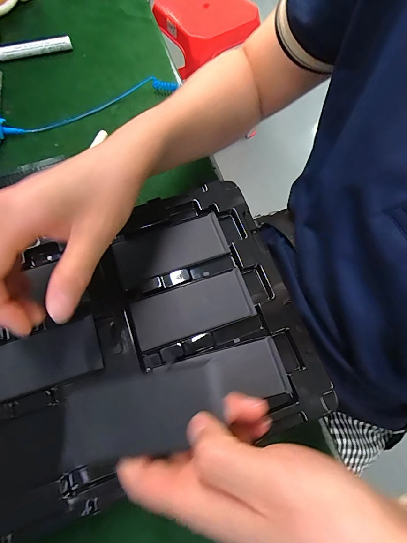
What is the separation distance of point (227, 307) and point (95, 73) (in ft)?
1.310

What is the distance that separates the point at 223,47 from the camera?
0.975 m

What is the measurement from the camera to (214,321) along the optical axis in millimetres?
247

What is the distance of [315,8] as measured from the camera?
229 mm

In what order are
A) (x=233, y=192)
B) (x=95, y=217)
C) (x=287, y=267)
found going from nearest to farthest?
(x=95, y=217), (x=233, y=192), (x=287, y=267)

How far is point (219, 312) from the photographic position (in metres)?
0.249

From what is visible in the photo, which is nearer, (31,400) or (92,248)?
(92,248)

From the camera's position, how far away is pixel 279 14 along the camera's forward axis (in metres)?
0.261

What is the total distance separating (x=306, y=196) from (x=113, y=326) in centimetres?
22.7

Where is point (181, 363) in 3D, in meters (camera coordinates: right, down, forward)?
(-0.017, 0.072, 0.235)

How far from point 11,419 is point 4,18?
1.762 ft

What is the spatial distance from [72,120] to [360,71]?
33.3 cm

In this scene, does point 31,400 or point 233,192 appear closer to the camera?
point 31,400

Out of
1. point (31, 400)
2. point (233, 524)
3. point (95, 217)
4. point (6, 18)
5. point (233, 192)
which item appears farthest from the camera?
point (6, 18)

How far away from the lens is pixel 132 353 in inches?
9.38

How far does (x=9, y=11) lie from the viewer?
432 mm

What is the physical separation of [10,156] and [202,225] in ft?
0.873

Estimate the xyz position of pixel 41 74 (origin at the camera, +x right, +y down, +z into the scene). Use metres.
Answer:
(-0.229, -0.278, 0.422)

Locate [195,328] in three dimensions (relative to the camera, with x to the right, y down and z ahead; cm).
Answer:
(-0.6, 4.7, 24.5)

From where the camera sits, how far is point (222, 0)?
3.288ft

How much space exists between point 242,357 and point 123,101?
367 mm

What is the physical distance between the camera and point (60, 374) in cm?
22.8

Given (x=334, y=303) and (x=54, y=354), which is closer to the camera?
(x=54, y=354)
